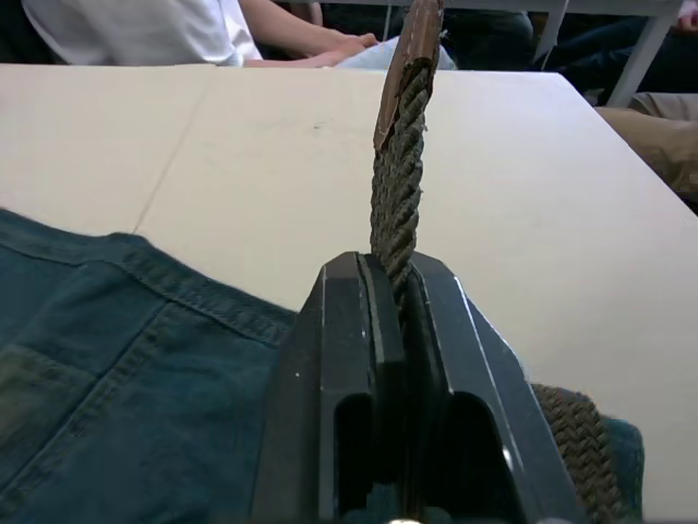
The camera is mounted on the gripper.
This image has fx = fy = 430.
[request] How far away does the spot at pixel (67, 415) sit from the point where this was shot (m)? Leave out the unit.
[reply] 0.184
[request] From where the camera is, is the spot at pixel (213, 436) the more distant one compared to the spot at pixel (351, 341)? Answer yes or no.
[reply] yes
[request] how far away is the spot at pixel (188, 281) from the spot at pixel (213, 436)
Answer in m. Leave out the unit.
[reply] 0.090
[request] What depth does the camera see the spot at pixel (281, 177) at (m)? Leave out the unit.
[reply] 0.339
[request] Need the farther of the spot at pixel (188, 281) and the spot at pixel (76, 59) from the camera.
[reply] spot at pixel (76, 59)
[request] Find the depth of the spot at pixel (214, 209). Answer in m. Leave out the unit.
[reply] 0.306
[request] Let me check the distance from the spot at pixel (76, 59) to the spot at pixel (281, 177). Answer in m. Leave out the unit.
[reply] 0.497
